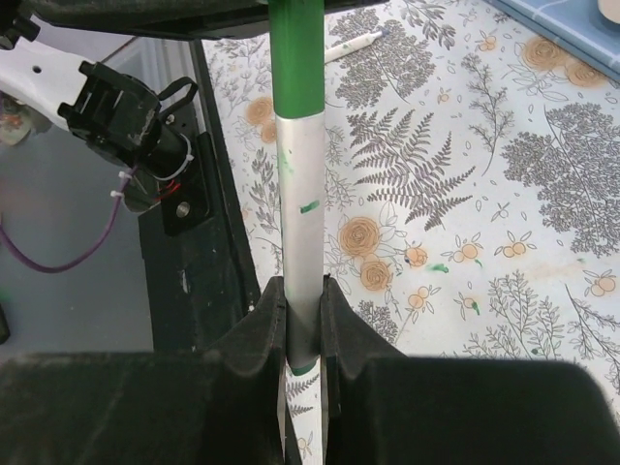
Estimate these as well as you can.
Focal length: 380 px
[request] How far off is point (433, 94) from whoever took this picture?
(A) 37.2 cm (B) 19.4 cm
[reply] (A) 37.2 cm
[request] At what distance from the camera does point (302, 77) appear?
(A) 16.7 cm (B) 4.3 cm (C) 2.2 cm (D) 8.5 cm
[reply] (D) 8.5 cm
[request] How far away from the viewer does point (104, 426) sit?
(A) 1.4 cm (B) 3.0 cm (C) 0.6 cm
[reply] (B) 3.0 cm
